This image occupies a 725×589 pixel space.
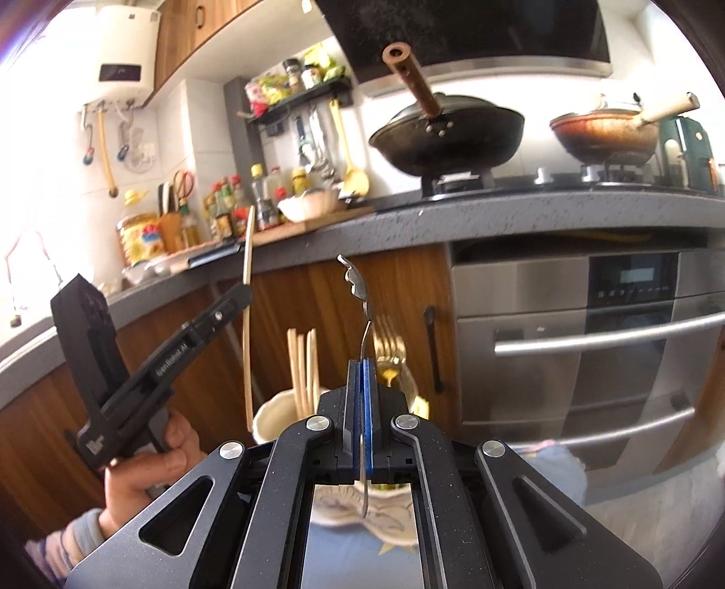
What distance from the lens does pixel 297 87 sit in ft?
2.41

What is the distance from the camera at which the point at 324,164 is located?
0.88 m

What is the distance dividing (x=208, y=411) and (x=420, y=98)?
68.1 cm

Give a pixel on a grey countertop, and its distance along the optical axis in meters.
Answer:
(499, 209), 0.282 meters

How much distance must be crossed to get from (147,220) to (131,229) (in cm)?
6.5

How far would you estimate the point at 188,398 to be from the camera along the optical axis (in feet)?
1.48

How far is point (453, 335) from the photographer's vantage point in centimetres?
39.3

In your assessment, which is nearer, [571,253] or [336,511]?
[336,511]

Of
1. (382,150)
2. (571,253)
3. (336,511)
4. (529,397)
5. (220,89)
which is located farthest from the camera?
(220,89)

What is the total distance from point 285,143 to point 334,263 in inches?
31.82

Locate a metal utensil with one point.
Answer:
(357, 283)

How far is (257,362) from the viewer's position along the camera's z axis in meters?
0.58

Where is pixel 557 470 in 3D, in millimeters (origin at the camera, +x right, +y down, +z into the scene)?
(227, 199, 220)

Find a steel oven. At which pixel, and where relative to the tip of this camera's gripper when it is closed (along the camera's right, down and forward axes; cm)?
(589, 335), offset (29.9, 1.2, 14.9)

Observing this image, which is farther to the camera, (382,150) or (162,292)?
(382,150)

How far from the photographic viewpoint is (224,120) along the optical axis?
880 millimetres

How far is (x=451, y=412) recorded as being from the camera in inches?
17.55

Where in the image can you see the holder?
(271, 415)

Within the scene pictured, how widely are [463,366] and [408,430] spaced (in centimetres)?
36.6

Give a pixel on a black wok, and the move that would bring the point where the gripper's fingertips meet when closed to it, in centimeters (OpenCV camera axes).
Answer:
[447, 132], offset (14.4, -32.6, 27.6)

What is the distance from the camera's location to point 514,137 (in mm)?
426

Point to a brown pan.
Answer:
(605, 136)

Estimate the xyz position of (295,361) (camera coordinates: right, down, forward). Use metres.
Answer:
(-0.065, 0.060, 0.260)
